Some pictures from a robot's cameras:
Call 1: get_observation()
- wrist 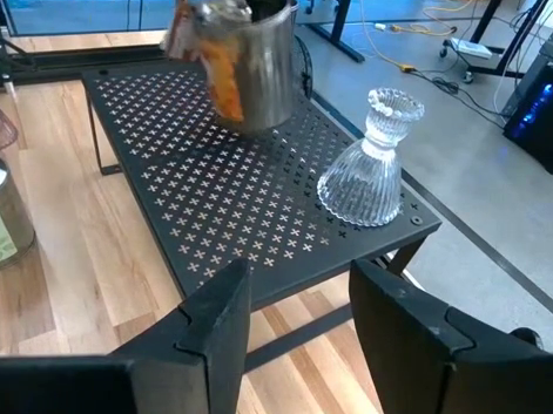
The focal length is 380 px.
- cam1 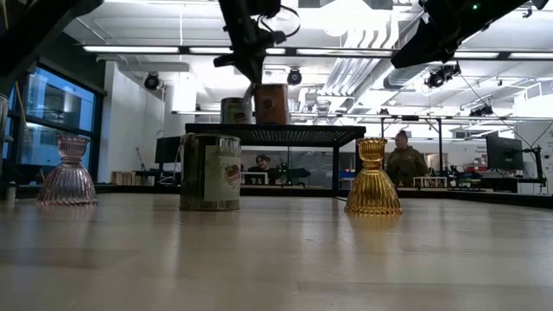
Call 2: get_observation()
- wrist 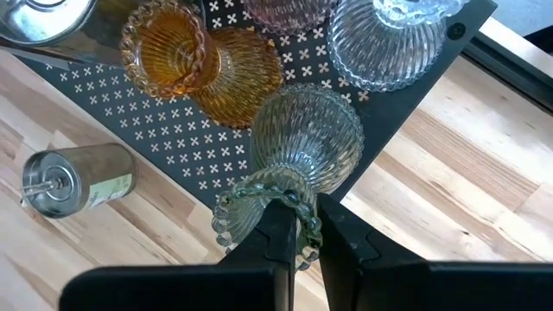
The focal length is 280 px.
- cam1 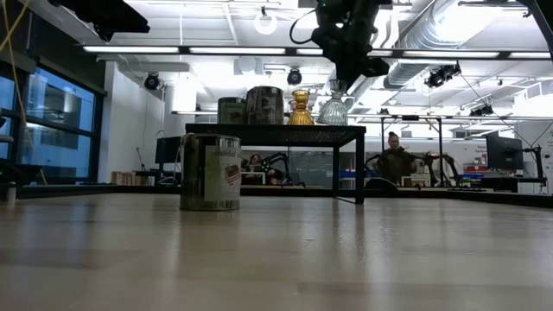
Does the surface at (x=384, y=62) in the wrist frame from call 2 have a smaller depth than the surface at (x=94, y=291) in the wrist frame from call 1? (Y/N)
Y
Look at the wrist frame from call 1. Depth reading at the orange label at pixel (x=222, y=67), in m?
0.29
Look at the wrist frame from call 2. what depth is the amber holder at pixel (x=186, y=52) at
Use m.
0.11
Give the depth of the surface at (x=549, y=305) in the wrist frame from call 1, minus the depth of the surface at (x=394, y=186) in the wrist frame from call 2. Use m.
1.23
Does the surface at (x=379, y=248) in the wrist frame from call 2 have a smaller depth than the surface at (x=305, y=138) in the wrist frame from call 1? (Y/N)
Y
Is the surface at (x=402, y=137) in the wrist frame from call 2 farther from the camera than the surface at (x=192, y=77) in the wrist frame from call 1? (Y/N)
N
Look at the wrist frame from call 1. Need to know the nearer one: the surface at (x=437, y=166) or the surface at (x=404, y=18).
surface at (x=437, y=166)
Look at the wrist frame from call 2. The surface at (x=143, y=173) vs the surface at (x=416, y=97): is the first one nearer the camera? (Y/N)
N
